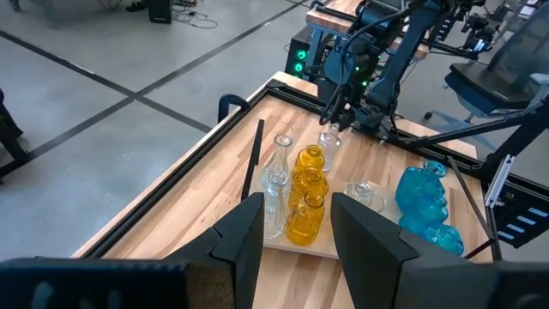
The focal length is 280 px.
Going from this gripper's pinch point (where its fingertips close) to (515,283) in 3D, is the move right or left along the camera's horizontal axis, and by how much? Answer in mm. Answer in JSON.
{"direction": "right", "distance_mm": 21}

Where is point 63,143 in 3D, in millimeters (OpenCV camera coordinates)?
(-1360, -83, 1761)

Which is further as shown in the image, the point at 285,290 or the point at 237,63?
the point at 237,63

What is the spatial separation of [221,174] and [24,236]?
4.243 ft

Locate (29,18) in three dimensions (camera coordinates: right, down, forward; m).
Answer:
(-2.502, -1.402, 2.795)

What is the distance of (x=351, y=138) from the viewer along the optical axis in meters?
0.887

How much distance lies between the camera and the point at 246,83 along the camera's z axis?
2671 millimetres

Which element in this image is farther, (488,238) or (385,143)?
(385,143)

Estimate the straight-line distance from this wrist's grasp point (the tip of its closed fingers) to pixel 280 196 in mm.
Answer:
377

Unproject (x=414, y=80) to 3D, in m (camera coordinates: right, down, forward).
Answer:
(1.653, -0.912, 3.295)

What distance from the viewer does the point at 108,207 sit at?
150.1 centimetres

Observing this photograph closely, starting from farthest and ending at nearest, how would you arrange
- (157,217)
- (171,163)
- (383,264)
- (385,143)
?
(171,163) → (385,143) → (157,217) → (383,264)

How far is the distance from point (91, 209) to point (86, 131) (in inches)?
26.31

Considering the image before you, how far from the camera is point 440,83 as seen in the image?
3.331 m

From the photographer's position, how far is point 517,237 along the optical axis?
34.86 inches

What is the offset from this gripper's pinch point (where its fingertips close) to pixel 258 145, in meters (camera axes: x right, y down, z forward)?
(-0.043, -0.040, 0.404)

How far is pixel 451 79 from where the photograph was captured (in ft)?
7.909

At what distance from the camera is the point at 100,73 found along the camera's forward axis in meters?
2.364

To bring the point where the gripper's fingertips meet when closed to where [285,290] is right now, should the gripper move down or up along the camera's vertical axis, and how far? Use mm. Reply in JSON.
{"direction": "down", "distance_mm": 229}

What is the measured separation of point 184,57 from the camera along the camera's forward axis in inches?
111.17

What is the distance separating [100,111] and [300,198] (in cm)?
207.2

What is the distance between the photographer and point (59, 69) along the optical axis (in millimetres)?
2299

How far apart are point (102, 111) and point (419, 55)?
221.8cm

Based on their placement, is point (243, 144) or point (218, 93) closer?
point (243, 144)

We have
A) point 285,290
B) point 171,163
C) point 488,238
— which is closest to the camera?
point 285,290

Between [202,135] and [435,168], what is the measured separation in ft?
5.623

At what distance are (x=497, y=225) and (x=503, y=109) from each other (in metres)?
1.788
